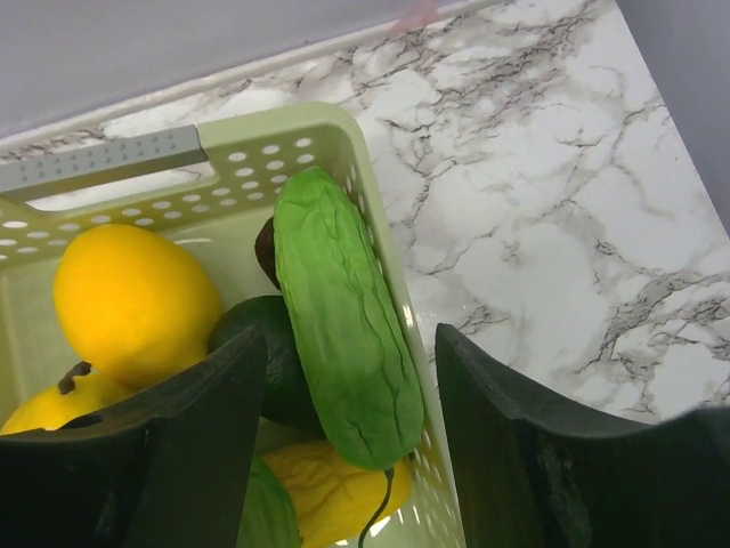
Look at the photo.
> Please estimate how far the surface at (x=134, y=418) lies from the surface at (x=658, y=29). Answer in a sentence.
A string stretched from the surface at (x=134, y=418) to the surface at (x=658, y=29) would measure 39 centimeters.
> Would you say the surface at (x=134, y=418) sits under 17 centimeters away from the camera? Reply YES or NO.
YES
> Between the surface at (x=454, y=335) and the surface at (x=710, y=373), which is nearer the lens? Answer in a sentence.
When the surface at (x=710, y=373) and the surface at (x=454, y=335) are compared by distance to the camera, the closer is the surface at (x=454, y=335).
> Is the surface at (x=658, y=29) located more distant from the camera compared to the surface at (x=167, y=504)? Reply YES or NO.
YES
> Estimate the distance between the camera and the surface at (x=598, y=142). Answer in a sentence.
Looking through the camera, the surface at (x=598, y=142) is about 29 centimeters away.
